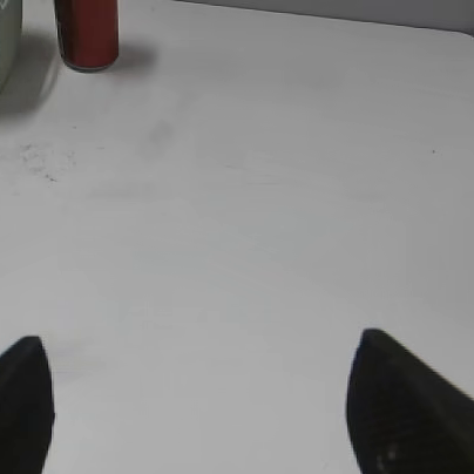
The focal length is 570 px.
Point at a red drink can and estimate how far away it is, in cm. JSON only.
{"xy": [86, 22], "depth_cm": 49.7}
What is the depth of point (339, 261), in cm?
40.9
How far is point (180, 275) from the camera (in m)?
0.39
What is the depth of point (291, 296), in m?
0.39
